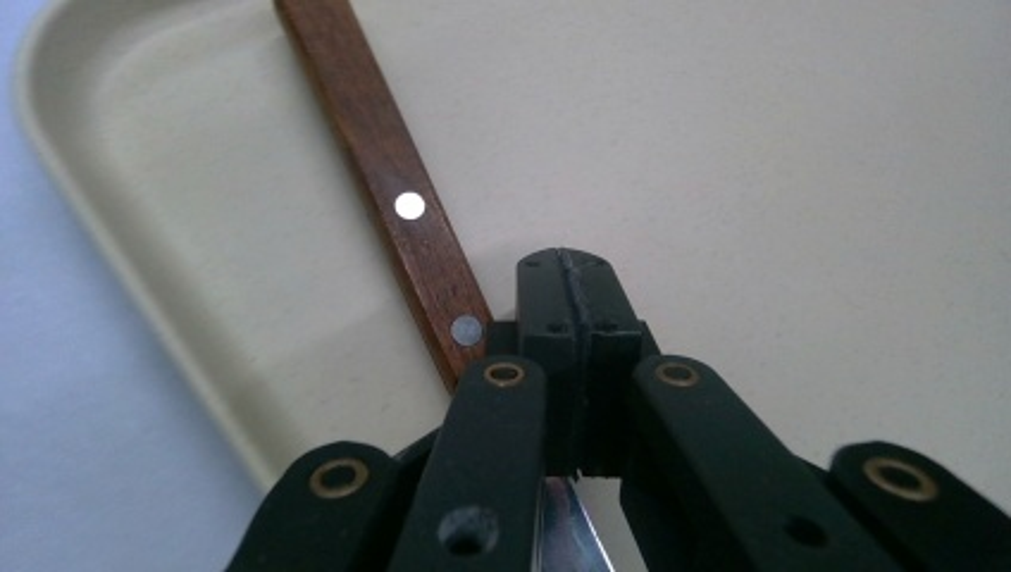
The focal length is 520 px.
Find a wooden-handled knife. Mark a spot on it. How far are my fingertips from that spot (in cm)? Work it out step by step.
Where the fingertips would meet: pixel (551, 295), depth ≈ 11.2 cm
Wooden-handled knife: pixel (389, 179), depth ≈ 9.5 cm
Ahead = object depth - fingertip depth = 9.5 - 11.2 = -1.7 cm
Right of the fingertips ≈ -3.1 cm
Down from the fingertips ≈ -2.2 cm
Straight-line distance = √(ahead² + right² + down²) = √((-1.7)² + (-3.1)² + (-2.2)²) = 4.2 cm
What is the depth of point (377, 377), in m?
0.105
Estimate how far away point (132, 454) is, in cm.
9.2
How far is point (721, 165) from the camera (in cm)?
14.0
